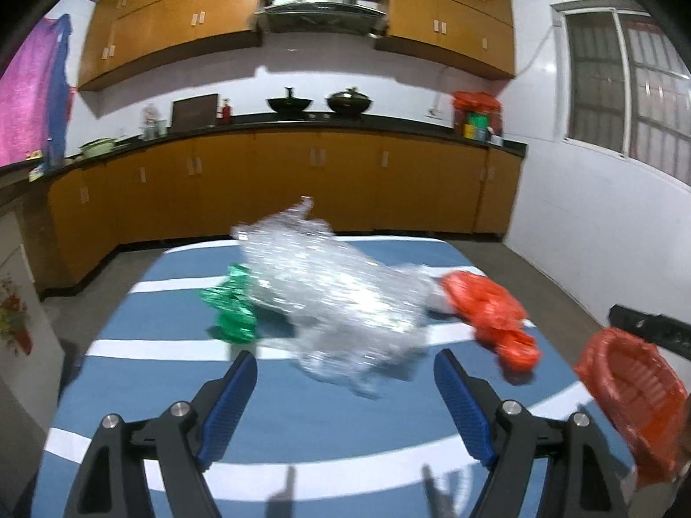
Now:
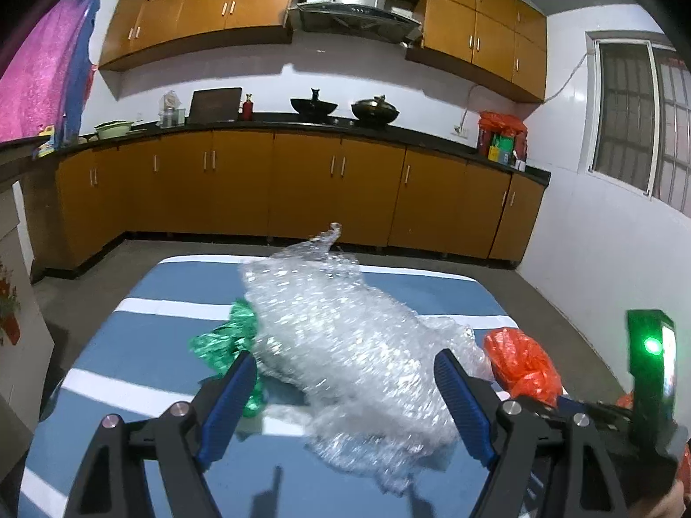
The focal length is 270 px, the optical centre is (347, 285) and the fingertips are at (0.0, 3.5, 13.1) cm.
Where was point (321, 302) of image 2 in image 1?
[298, 250]
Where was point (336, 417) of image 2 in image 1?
[316, 334]
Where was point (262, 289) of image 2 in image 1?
[249, 243]
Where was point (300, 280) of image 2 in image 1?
[279, 236]
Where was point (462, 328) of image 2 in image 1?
[425, 273]
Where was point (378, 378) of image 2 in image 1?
[350, 305]
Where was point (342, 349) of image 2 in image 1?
[317, 282]
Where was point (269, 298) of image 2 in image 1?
[255, 249]
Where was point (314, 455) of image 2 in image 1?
[299, 370]
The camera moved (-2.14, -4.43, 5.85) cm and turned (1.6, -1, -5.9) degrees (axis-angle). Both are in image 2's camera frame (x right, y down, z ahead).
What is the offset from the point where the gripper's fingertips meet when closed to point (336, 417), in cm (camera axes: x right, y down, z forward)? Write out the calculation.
Match in image 1: (316, 334)
Lens distortion: too large to triangulate
Estimated depth: about 17.3 cm
Right of the camera: about -0.7 cm
Down from the camera: about 9.2 cm
Offset = (right, down, depth) - fingertips = (-0.7, 9.2, 17.3) - (0.0, 3.5, 13.1) = (-0.7, 5.7, 4.2) cm
Is that point where the fingertips would close? no
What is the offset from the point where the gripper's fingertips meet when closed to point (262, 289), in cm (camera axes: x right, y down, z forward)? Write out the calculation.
Match in image 1: (249, 243)
Lens distortion: too large to triangulate
Estimated depth: about 19.0 cm
Right of the camera: about -6.2 cm
Down from the camera: about 0.3 cm
Offset = (right, down, depth) - fingertips = (-6.2, 0.3, 19.0) - (0.0, 3.5, 13.1) = (-6.2, -3.2, 5.9) cm
Is that point where the fingertips would close? no
